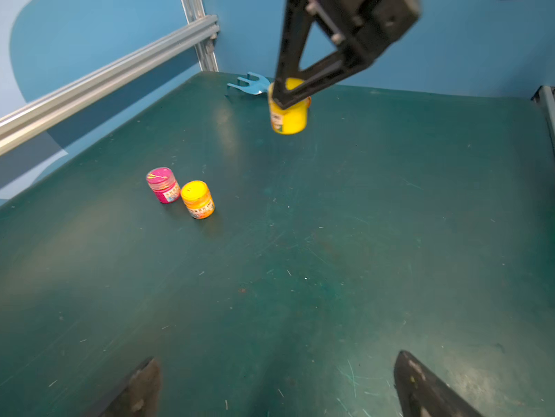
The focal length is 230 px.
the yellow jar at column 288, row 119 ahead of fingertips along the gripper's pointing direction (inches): 6.3
